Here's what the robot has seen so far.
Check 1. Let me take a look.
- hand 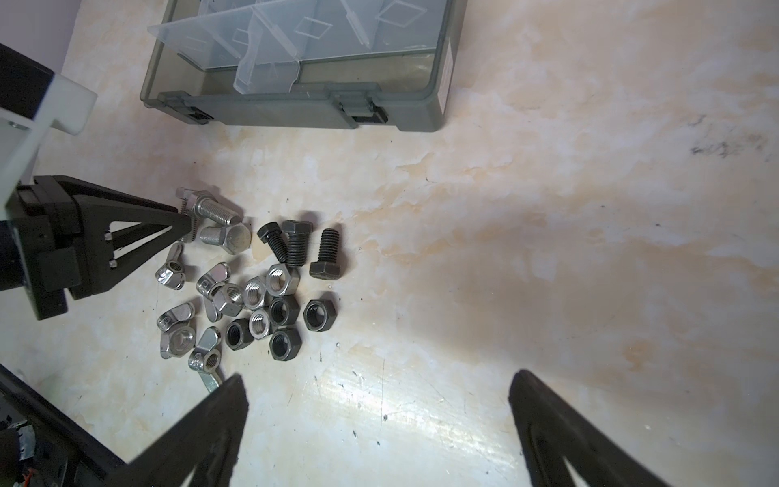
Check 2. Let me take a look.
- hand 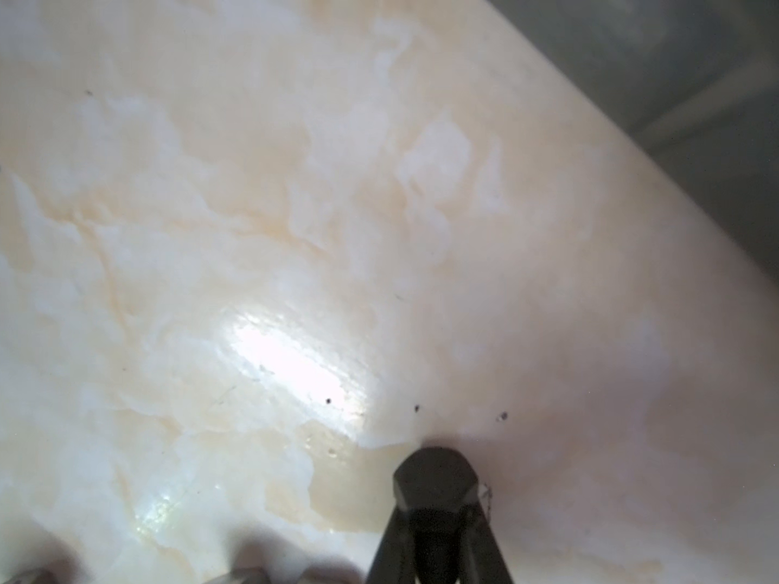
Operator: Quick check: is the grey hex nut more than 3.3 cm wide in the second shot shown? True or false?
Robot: False.
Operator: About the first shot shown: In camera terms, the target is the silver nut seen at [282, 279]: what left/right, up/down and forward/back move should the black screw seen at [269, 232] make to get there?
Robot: Right by 0.9 cm, down by 3.7 cm, forward by 0.4 cm.
